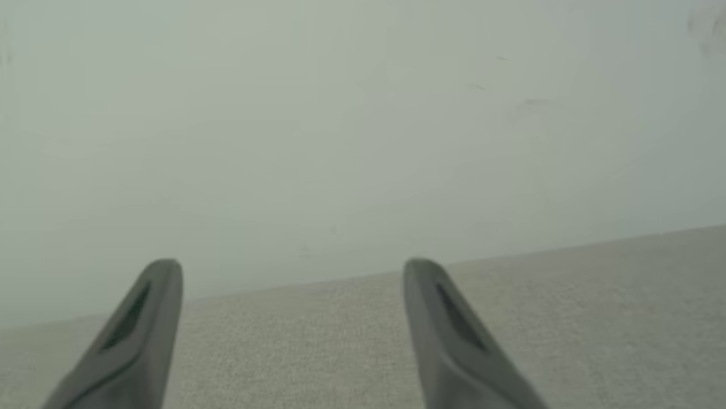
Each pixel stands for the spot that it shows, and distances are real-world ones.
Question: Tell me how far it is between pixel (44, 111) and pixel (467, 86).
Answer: 47.5 cm

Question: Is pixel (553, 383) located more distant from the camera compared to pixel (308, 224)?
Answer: no

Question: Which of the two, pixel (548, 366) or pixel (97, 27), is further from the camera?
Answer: pixel (97, 27)

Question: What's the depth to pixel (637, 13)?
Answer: 57.1 cm

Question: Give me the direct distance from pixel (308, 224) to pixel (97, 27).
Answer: 31.8 cm

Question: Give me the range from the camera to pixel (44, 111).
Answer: 61.7 cm

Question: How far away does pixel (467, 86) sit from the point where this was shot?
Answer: 60.0 cm

